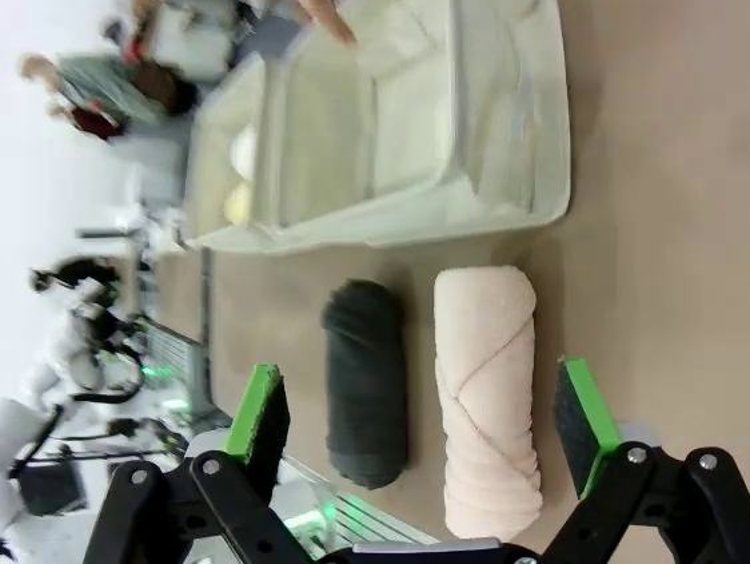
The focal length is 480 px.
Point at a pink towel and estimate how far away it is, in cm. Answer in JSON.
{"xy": [485, 304], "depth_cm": 34.3}
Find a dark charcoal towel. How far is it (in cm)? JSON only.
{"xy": [363, 316], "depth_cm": 46.7}
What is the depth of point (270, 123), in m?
0.51
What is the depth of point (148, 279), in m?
2.71
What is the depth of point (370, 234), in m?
0.45
